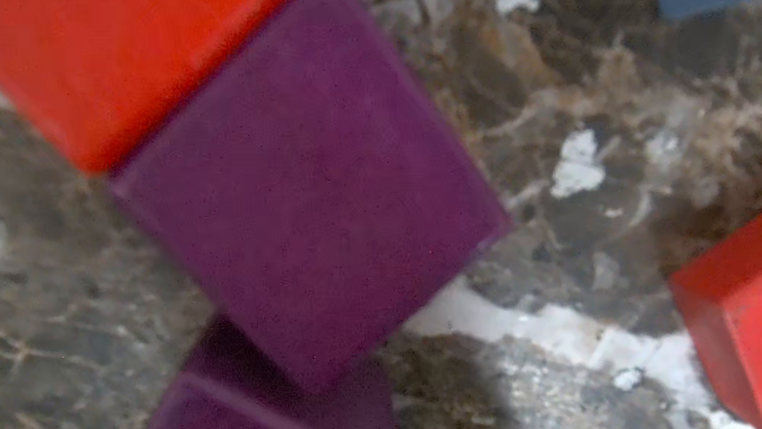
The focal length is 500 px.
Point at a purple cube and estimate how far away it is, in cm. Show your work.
Pixel: (311, 189)
Edge pixels: (216, 75), (429, 298)
Apparent size = √((429 − 216)² + (298 − 75)²) = 308 px
Real size ≈ 2.8 cm
Distance from the camera = focal length × real size / apparent size = 500 × 2.8 / 308 = 4.5 cm
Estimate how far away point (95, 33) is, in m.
0.04
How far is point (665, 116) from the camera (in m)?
0.08
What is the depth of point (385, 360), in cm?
8.7
